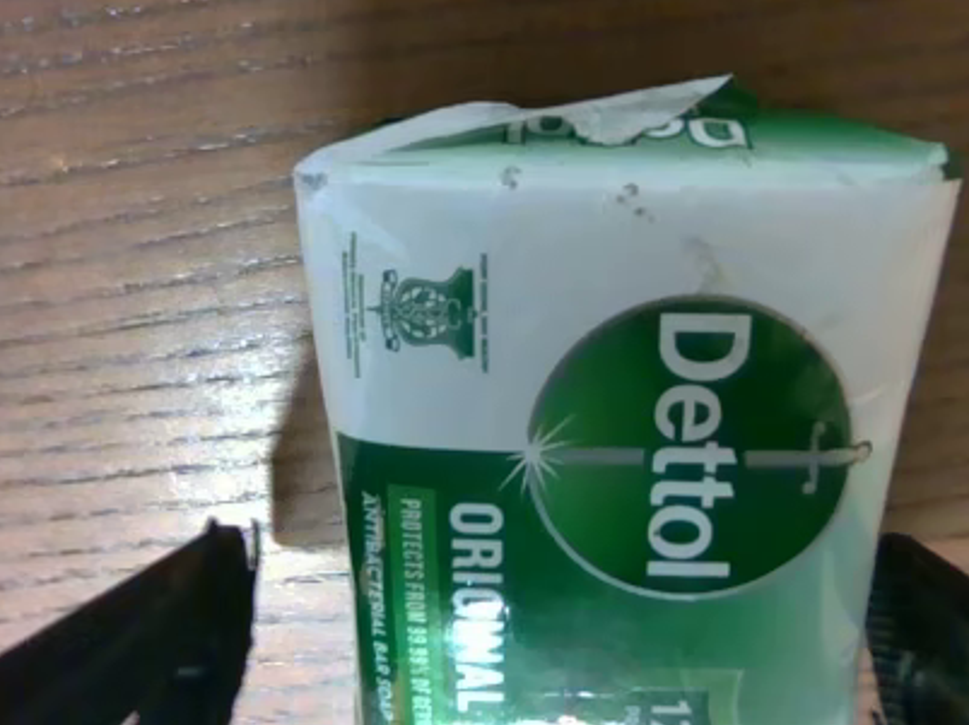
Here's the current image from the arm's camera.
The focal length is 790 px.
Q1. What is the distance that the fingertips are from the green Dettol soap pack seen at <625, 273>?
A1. The gap from the gripper tips to the green Dettol soap pack seen at <625, 273> is around 5.1 centimetres.

